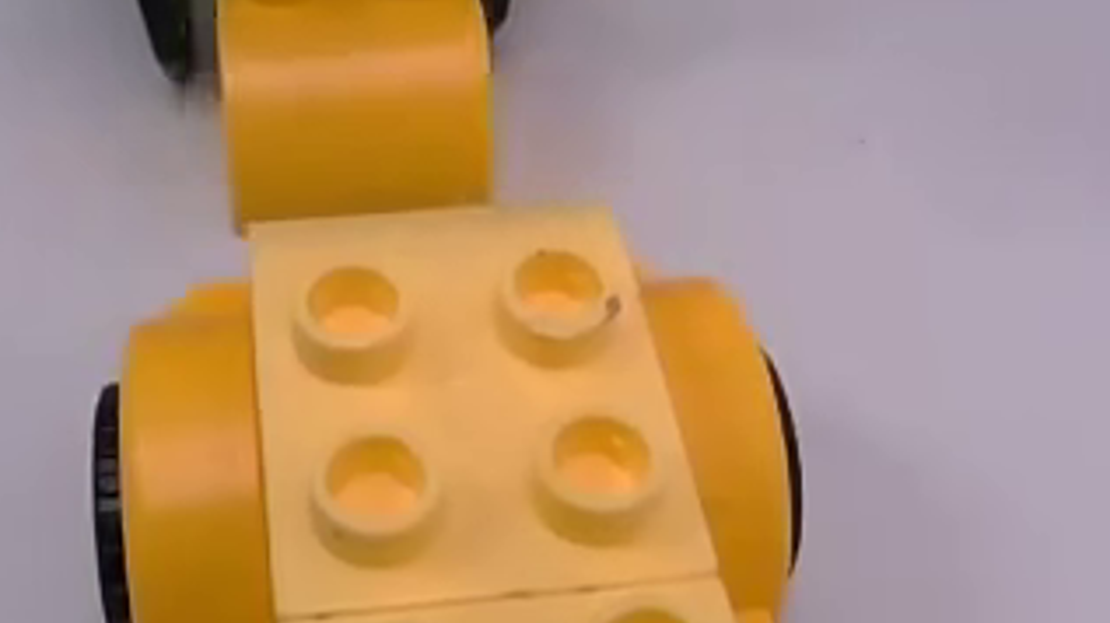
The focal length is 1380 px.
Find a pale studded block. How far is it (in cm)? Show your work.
Location: (467, 414)
Edge pixels: (260, 423), (664, 381)
Size in the image = √((664 - 260)² + (423 - 381)²) = 406 px
True size ≈ 3.1 cm
Distance = focal length × true size / size in the image = 1380 × 3.1 / 406 = 10.5 cm
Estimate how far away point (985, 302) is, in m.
0.165
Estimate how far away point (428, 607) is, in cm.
9.5
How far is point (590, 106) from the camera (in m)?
0.184
